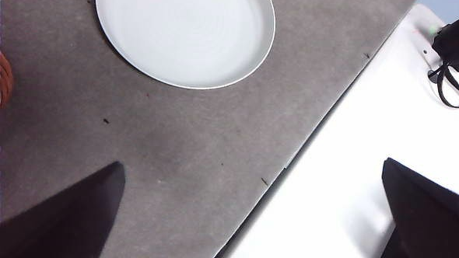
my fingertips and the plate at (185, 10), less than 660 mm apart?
yes

